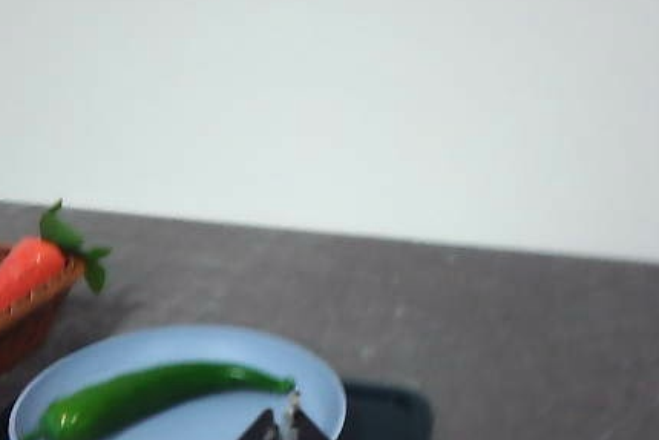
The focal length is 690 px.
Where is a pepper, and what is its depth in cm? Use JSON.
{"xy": [91, 414], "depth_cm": 40.3}
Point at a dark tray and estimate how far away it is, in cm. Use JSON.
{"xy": [386, 433], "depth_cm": 43.2}
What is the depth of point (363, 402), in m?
0.47
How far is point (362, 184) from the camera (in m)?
0.74
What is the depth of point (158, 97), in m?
0.76
